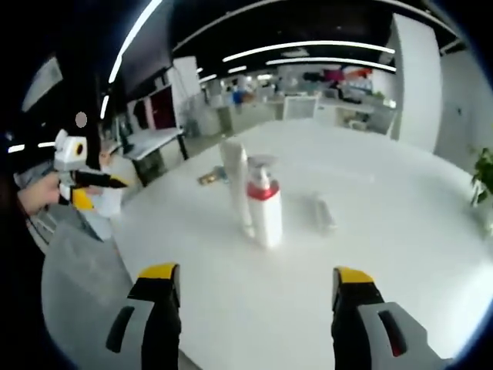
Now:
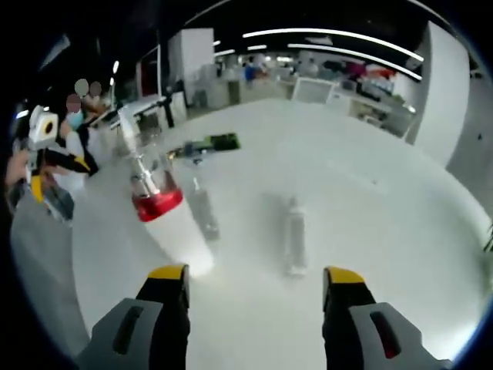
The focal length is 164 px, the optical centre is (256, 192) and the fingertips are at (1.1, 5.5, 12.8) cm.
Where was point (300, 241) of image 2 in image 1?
[328, 213]
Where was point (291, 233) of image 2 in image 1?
[320, 211]
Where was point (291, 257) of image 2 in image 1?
[325, 223]
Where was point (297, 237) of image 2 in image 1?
[325, 211]
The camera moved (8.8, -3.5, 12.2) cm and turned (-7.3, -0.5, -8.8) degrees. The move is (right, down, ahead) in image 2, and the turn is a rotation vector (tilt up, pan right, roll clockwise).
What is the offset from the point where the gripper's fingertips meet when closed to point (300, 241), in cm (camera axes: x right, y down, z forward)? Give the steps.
Match in image 1: (328, 213)
Lens distortion: small
With the camera's turn undone = (328, 213) rotated by (7.3, 0.5, 8.8) degrees = (326, 203)
Parallax in y = 203 - 241 = -38 px
Pixels from centre = 203 - 192 = 11 px
Depth = (focal length * move down - pixels from centre * move ahead) / parallax = (164 * (-3.5) - 11 * 12.2) / (-38) = (-574 - 134.2) / (-38) = -708.2 / (-38) = 18.6 cm
Right of the camera: about 5.3 cm
Down from the camera: about 5.9 cm
Offset = (right, down, depth) - fingertips = (5.3, 5.9, 18.6) - (1.1, 5.5, 12.8) = (4.2, 0.4, 5.8) cm
Between the fingers? no
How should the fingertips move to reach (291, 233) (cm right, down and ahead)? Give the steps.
Match in image 1: (320, 211)
Lens distortion: small
With the camera's turn undone = (320, 211) rotated by (7.3, 0.5, 8.8) degrees = (319, 200)
Parallax in y = 200 - 233 = -33 px
Pixels from centre = 200 - 192 = 8 px
Depth = (focal length * move down - pixels from centre * move ahead) / parallax = (164 * (-3.5) - 8 * 12.2) / (-33) = (-574 - 97.6) / (-33) = -671.6 / (-33) = 20.4 cm
Right of the camera: about 4.5 cm
Down from the camera: about 5.2 cm
Offset = (right, down, depth) - fingertips = (4.5, 5.2, 20.4) - (1.1, 5.5, 12.8) = (3.4, -0.3, 7.6) cm
Between the fingers? no
